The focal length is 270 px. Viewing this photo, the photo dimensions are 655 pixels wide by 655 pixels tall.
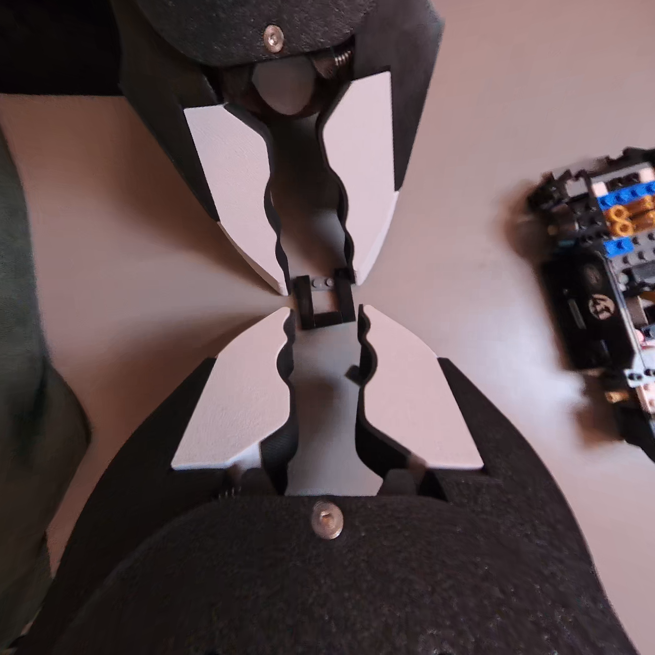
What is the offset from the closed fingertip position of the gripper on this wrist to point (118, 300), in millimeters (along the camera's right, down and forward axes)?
(-131, -9, 29)

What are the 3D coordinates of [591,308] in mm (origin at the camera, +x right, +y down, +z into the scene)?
(142, -10, 148)

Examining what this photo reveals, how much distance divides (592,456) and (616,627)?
0.162m

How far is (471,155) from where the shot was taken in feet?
0.560

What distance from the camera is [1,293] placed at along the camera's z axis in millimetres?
153

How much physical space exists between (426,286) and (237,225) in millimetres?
111

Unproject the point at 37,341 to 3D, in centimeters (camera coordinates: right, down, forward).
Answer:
(-17.2, 0.8, 16.3)

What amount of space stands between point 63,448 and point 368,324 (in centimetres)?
18.4

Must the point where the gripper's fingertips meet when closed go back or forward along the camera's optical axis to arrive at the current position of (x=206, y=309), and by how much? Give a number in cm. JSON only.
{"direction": "forward", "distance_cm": 2.7}

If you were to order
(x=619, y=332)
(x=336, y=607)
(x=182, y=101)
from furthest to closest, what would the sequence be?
(x=619, y=332) → (x=182, y=101) → (x=336, y=607)

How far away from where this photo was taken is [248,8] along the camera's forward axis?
7.8 cm

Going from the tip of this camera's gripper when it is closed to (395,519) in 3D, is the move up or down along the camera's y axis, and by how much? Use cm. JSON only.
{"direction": "down", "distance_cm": 4.3}

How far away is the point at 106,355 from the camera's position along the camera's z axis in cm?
17.1

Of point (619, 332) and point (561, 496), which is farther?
point (619, 332)

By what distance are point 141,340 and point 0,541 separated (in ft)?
0.358

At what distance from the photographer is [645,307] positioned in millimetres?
158

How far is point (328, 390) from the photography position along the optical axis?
0.541 feet

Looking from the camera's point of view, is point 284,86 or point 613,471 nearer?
point 284,86

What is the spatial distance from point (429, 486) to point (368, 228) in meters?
0.106

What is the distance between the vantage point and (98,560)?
4.8 cm

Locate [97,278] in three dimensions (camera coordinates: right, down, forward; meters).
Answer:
(-0.146, -0.031, 0.174)

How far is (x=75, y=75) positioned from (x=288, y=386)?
0.796 feet

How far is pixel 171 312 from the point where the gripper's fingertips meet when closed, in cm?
10.1

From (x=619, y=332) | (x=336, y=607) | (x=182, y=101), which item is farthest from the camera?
(x=619, y=332)

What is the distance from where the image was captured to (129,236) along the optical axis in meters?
0.175

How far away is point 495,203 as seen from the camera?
168 mm

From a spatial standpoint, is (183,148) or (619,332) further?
(619,332)
